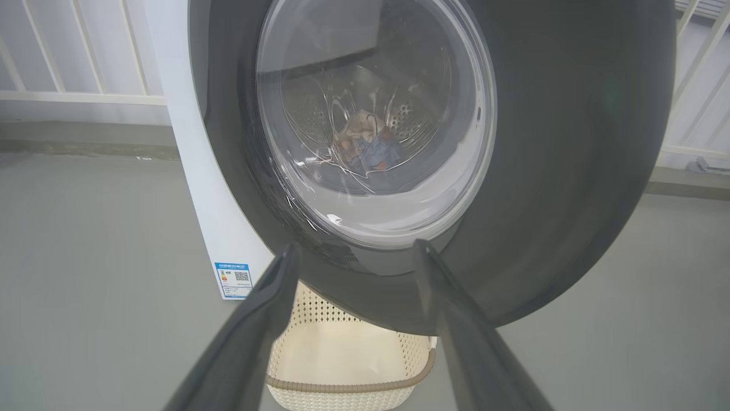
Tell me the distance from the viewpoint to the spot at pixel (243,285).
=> Maybe 22.8 inches.
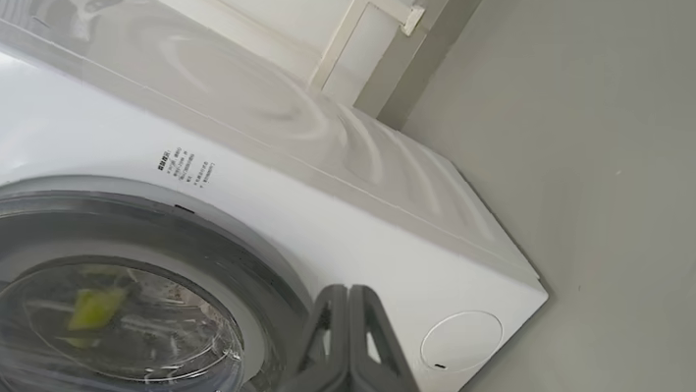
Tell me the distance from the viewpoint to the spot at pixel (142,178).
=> Maybe 16.8 inches.
